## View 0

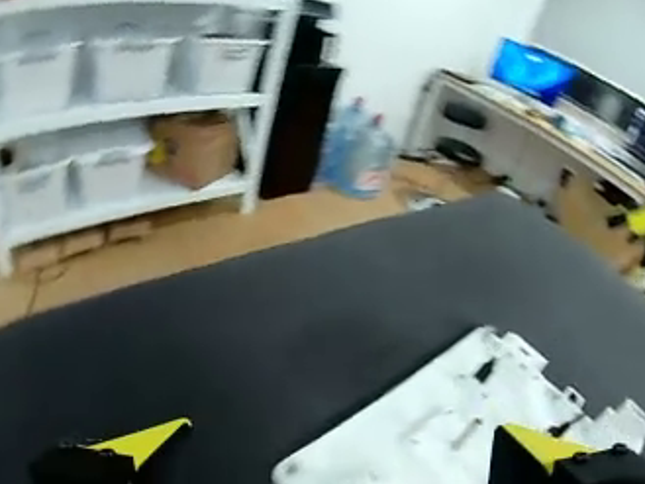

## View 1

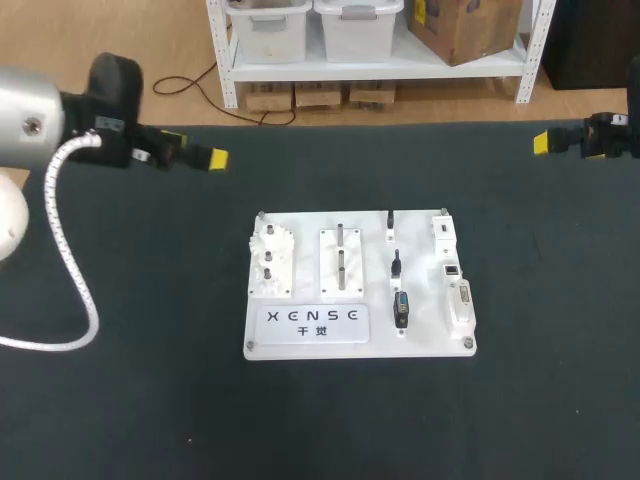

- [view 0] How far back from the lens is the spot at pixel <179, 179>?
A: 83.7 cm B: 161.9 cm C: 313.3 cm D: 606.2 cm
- B: 161.9 cm
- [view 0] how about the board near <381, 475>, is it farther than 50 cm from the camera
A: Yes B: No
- B: No
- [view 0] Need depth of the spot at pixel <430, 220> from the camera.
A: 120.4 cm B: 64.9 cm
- B: 64.9 cm
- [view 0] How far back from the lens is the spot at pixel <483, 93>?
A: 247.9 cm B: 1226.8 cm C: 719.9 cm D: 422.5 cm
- A: 247.9 cm
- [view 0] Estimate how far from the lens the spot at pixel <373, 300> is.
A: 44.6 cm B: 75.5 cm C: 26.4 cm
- A: 44.6 cm
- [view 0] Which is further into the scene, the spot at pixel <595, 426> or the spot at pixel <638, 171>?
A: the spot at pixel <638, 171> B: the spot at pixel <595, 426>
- A: the spot at pixel <638, 171>
